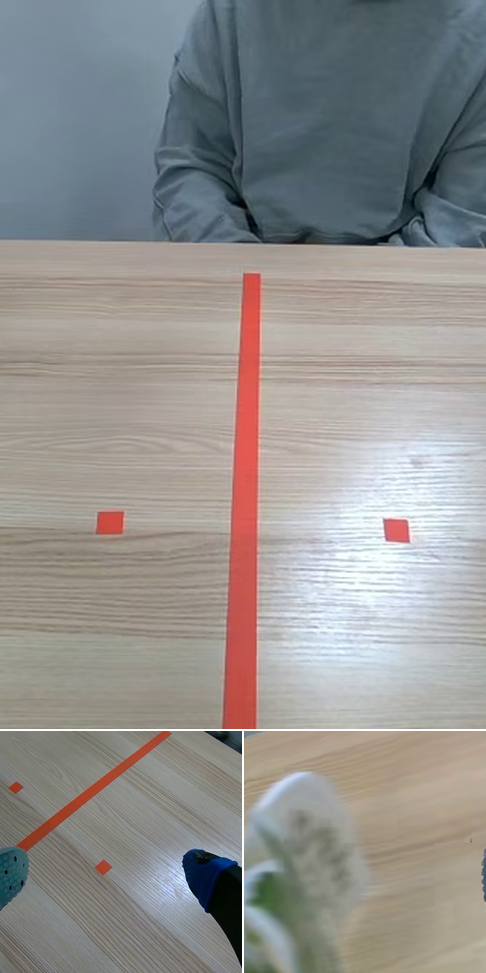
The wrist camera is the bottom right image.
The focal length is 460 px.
Query: Who is nearer to the camera, pixel column 474, row 751 or pixel column 434, row 886?
Result: Pixel column 434, row 886 is closer.
Query: Measure the straight-line distance from pixel column 418, row 747 to pixel column 472, row 761. Use cm.
Result: 5.7cm
Query: If I'm looking through this camera, how far away is pixel column 418, row 875, in cm?
Result: It's about 38.1cm away.
Query: Report the point-to-point distance between pixel column 434, row 886 and pixel column 459, row 776. Use cm.
Result: About 11.7cm, straight-line.
Query: Estimate the distance that separates pixel column 474, row 751 and pixel column 418, row 875. Use cm.
Result: Just about 14.2cm.
Query: Compute the depth of pixel column 472, row 761 in camera coordinates. Use cm.
Result: That's 43.6cm.
